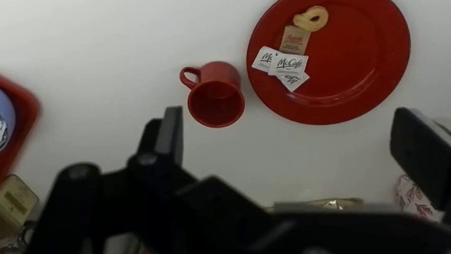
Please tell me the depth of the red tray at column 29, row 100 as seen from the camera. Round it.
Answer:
0.71 meters
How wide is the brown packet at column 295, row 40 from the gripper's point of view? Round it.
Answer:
0.04 meters
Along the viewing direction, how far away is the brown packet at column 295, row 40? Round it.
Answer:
0.62 meters
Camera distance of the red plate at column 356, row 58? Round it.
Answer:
0.63 meters
